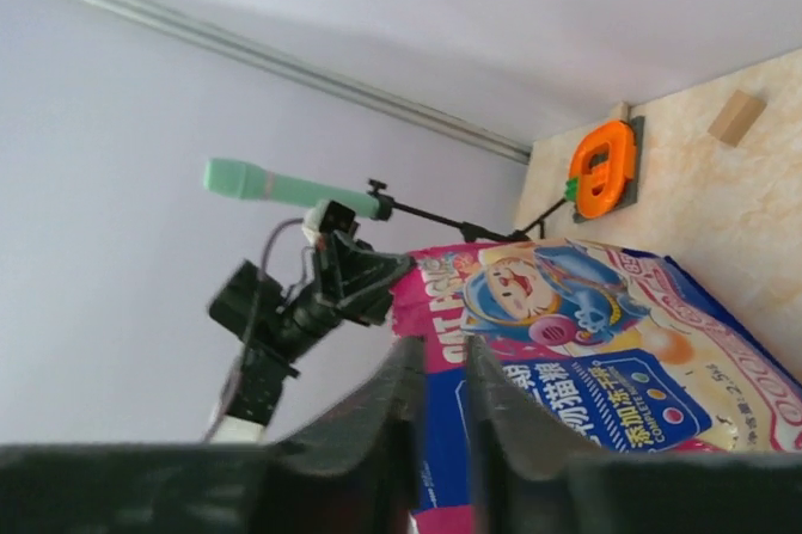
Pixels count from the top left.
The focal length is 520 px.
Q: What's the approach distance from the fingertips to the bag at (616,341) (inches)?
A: 4.9
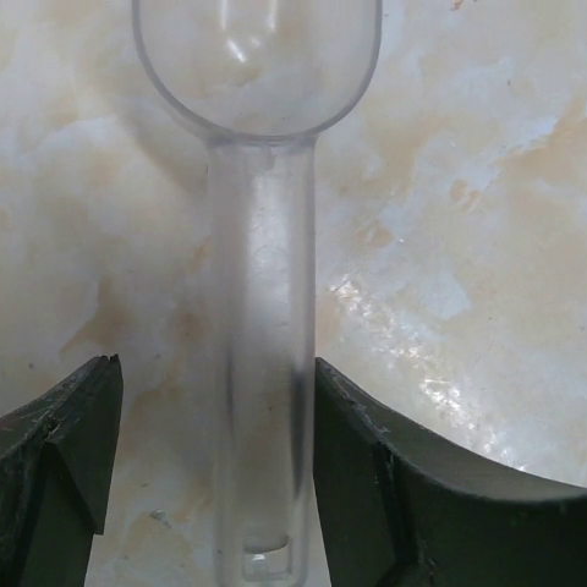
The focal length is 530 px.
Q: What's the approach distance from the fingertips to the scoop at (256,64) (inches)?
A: 3.0
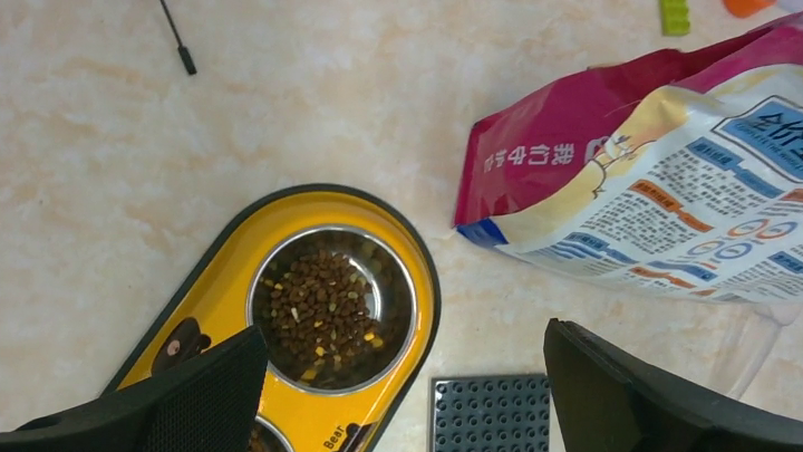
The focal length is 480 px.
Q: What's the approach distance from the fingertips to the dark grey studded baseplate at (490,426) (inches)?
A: 4.1
